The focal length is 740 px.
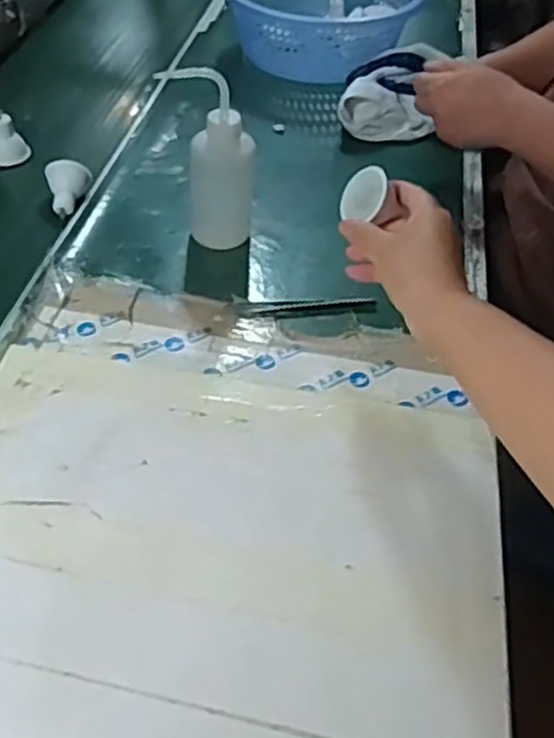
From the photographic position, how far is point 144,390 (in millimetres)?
601

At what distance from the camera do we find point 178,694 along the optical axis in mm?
446

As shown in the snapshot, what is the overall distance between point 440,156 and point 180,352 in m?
0.442

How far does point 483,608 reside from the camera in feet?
1.630

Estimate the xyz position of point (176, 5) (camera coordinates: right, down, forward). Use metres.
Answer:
(-0.171, -0.620, 1.204)

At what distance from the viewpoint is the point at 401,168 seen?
2.868 feet

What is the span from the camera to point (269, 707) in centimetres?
45.0

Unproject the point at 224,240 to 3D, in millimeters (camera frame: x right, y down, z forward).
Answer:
(-53, -130, 731)

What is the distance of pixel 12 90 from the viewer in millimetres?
952

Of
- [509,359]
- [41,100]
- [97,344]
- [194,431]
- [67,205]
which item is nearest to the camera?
[509,359]

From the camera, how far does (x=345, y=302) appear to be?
686mm

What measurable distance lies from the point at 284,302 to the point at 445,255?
22.1 centimetres

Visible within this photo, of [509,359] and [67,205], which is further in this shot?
[67,205]

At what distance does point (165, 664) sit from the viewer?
458 mm

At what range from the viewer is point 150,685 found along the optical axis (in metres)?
0.449

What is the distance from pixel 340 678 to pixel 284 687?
0.113 feet

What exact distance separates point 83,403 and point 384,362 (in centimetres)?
25.4

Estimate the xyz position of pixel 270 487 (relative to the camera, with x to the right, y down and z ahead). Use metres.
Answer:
(-0.005, 0.084, 0.548)

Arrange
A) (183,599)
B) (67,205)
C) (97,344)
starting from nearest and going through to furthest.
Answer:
(183,599) → (97,344) → (67,205)

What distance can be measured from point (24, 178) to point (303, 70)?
436 millimetres

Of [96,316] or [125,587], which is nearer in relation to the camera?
[125,587]

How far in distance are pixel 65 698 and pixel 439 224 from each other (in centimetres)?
37.9

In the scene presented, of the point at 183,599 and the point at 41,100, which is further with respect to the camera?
the point at 41,100
